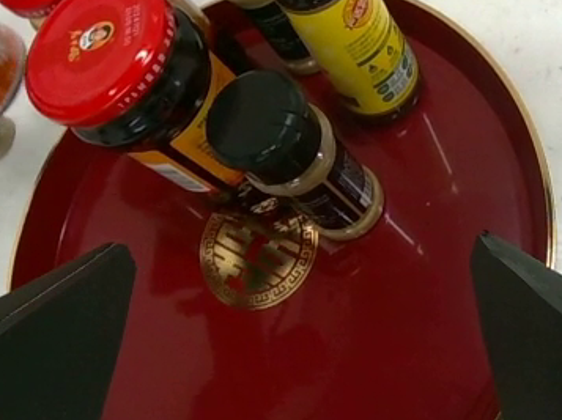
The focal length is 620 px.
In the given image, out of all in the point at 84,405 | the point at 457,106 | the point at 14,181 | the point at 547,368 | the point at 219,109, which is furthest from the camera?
the point at 14,181

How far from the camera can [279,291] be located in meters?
0.320

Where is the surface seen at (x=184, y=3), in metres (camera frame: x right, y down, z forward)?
(-0.049, -0.105, 0.313)

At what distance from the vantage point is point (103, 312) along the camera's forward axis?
133 mm

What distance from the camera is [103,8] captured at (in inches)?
9.38

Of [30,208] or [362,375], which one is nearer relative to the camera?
[362,375]

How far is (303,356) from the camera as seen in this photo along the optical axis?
304 millimetres

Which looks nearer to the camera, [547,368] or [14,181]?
[547,368]

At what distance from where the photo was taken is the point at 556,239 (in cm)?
27.1

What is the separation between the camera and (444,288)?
11.17 inches

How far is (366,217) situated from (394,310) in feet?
0.150

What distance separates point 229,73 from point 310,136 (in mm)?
62

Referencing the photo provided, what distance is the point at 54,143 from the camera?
43.4 cm

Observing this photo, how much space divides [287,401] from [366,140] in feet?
0.449

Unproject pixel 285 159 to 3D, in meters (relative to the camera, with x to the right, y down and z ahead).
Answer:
(0.002, -0.019, 0.227)

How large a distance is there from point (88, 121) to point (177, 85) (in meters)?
0.035

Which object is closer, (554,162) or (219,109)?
(219,109)

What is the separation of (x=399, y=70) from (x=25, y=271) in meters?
0.248

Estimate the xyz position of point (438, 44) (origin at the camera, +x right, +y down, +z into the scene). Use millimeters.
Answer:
(82, -86, 314)

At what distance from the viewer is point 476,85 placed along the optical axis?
0.304 m

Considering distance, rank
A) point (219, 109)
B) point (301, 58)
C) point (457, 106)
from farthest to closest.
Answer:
point (301, 58) > point (457, 106) > point (219, 109)

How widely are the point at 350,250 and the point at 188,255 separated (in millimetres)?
96

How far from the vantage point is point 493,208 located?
0.934 ft
